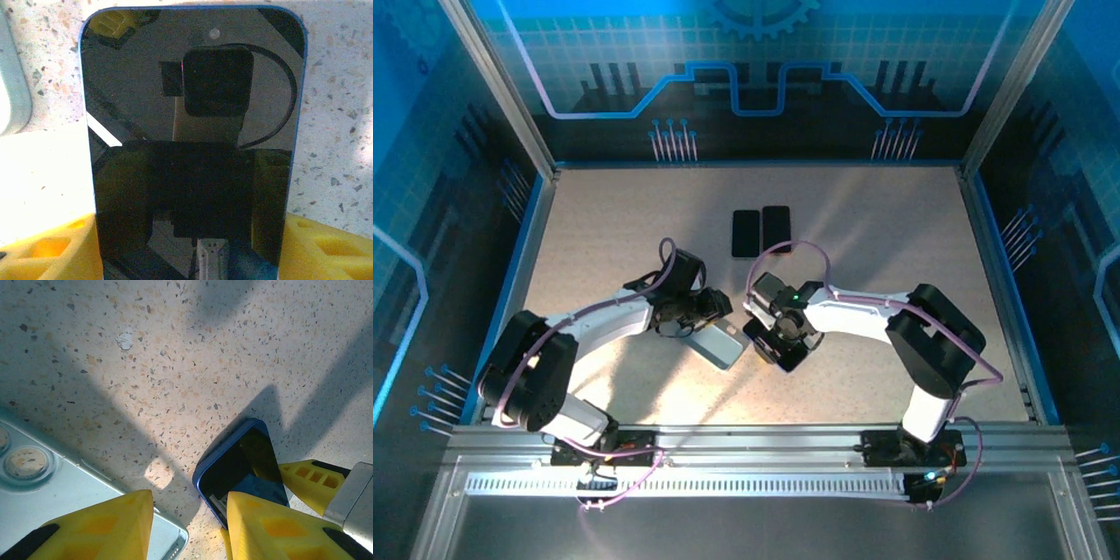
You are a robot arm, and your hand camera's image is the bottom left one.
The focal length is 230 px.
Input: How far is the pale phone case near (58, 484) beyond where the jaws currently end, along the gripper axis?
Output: Roughly 13 mm.
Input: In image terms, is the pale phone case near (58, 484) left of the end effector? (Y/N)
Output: Y.
